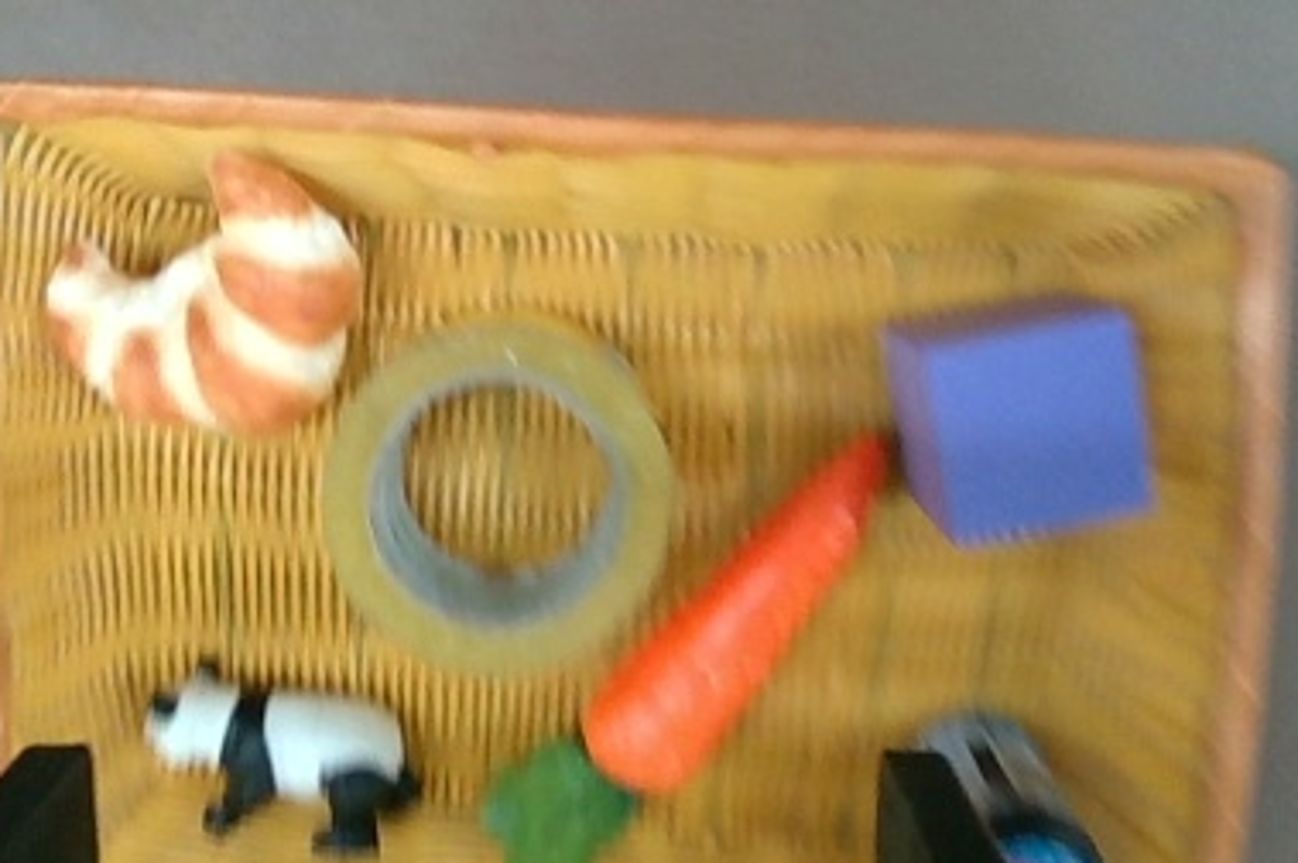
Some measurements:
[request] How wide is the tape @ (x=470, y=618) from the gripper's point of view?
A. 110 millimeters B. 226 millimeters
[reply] A
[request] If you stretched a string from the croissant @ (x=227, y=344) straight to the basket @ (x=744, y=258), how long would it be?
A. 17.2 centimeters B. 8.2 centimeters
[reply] A
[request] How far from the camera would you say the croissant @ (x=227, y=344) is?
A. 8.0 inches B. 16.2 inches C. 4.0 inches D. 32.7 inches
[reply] B
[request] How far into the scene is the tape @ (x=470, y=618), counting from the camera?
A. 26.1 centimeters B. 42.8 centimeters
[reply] B
